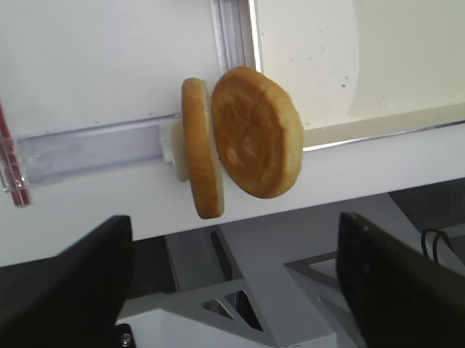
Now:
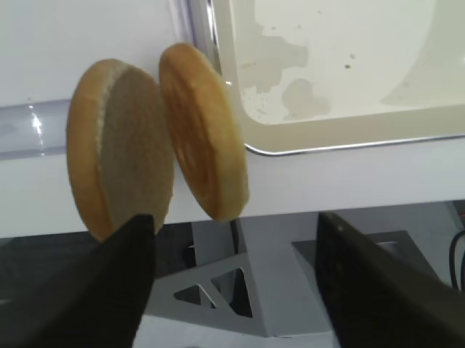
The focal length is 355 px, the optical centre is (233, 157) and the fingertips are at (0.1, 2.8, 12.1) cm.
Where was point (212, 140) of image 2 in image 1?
[282, 122]
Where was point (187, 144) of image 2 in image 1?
[246, 139]
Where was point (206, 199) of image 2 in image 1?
[264, 178]
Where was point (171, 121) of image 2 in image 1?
[225, 128]
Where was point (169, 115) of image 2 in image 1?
[220, 125]
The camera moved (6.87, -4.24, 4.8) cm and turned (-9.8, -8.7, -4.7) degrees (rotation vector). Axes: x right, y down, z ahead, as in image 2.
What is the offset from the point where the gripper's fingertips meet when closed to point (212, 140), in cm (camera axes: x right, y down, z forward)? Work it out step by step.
Match in image 1: (282, 122)
Lens distortion: small
Without the rotation = (282, 122) rotated by (9.8, 8.7, 4.7) degrees = (347, 63)
Disparity in x = 347 − 212 = 135 px
Pixels from centre = 347 − 233 = 114 px
Depth = (focal length × move right − pixels from centre × move ahead) / disparity = (355 × 6.87 − 114 × 4.8) / 135 = (2438.85 − 547.2) / 135 = 1891.65 / 135 = 14.0 cm
Right of the camera = (x − centre x) × depth / focal length = (212 − 233) × 14.0 / 355 = -0.8 cm
Down from the camera = (y − centre y) × depth / focal length = (140 − 157) × 14.0 / 355 = -0.7 cm
From the fingertips = (right, down, depth) − fingertips = (-0.8, -0.7, 14.0) − (0.1, 2.8, 12.1) = (-0.9, -3.5, 1.9) cm
Would the fingertips close on that exact spot? no
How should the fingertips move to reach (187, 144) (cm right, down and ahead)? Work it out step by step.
Match in image 1: (246, 139)
Lens distortion: small
Without the rotation = (246, 139) rotated by (9.8, 8.7, 4.7) degrees = (306, 80)
Disparity in x = 306 − 187 = 119 px
Pixels from centre = 306 − 233 = 73 px
Depth = (focal length × move right − pixels from centre × move ahead) / disparity = (355 × 6.87 − 73 × 4.8) / 119 = (2438.85 − 350.4) / 119 = 2088.45 / 119 = 17.5 cm
Right of the camera = (x − centre x) × depth / focal length = (187 − 233) × 17.5 / 355 = -2.3 cm
Down from the camera = (y − centre y) × depth / focal length = (144 − 157) × 17.5 / 355 = -0.6 cm
From the fingertips = (right, down, depth) − fingertips = (-2.3, -0.6, 17.5) − (0.1, 2.8, 12.1) = (-2.4, -3.4, 5.4) cm
Would the fingertips close on that exact spot? no
